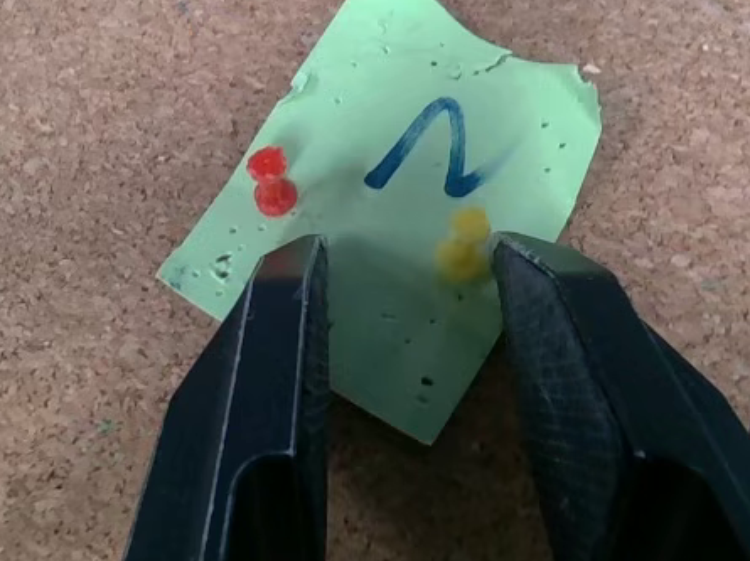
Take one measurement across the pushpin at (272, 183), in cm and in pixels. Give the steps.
Physical size ≈ 1.2 cm
Edge pixels: (264, 149), (281, 214)
Apparent size = √((281 − 264)² + (214 − 149)²) = 67 px
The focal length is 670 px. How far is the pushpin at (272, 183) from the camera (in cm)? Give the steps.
Depth = focal length × physical size ÷ apparent size = 670 × 1.2 ÷ 67 = 12.0 cm
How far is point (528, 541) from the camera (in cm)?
8.9
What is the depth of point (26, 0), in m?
0.145
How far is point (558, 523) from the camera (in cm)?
7.2
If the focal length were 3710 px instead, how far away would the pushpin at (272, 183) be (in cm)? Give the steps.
Depth = focal length × physical size ÷ apparent size = 3710 × 1.2 ÷ 67 = 66.4 cm
